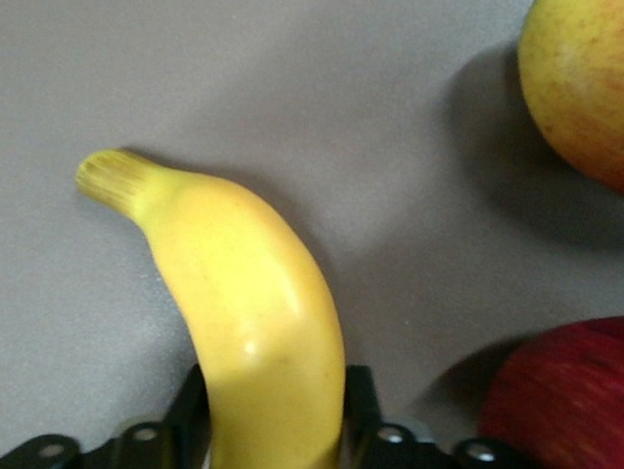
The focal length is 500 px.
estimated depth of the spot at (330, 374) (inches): 5.1
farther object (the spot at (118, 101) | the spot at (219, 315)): spot at (118, 101)
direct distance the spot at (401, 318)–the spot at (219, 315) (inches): 2.3
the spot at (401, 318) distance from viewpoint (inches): 6.1
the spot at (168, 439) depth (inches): 4.6
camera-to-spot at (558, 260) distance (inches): 6.0
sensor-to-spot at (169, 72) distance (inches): 6.2
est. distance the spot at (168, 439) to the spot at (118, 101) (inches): 4.0
